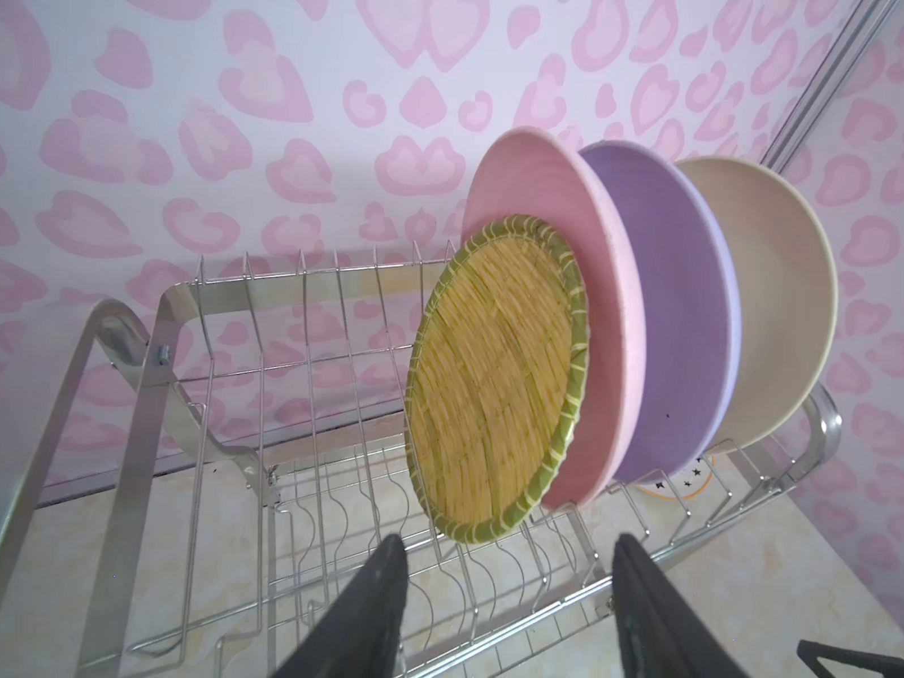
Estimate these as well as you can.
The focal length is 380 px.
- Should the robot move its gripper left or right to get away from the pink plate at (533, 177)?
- left
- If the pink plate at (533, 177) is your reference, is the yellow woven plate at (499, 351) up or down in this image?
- down
